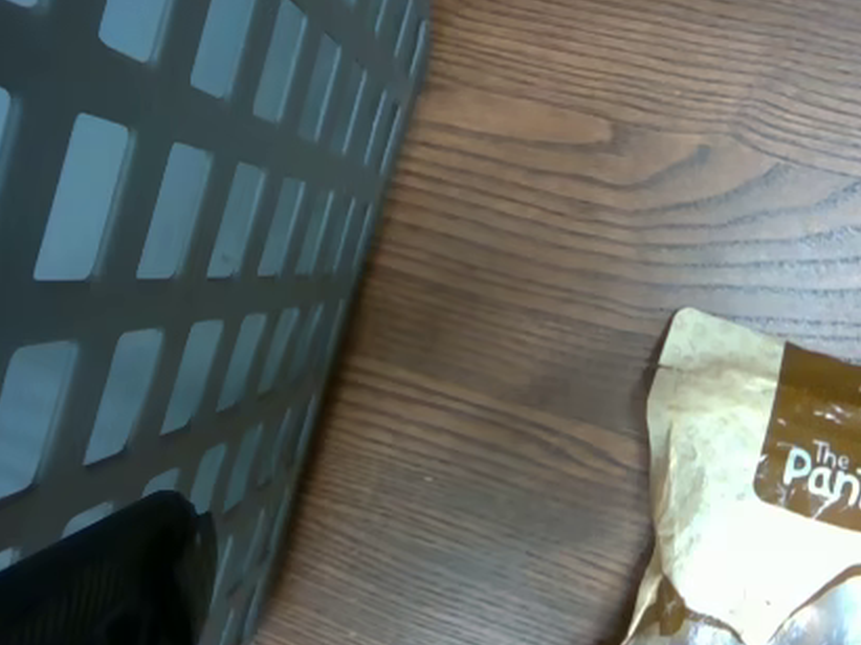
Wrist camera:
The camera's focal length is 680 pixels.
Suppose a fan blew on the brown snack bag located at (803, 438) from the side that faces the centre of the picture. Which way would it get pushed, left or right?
right

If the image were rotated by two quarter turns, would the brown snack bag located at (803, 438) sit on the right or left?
left

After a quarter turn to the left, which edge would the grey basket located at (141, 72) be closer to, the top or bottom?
bottom

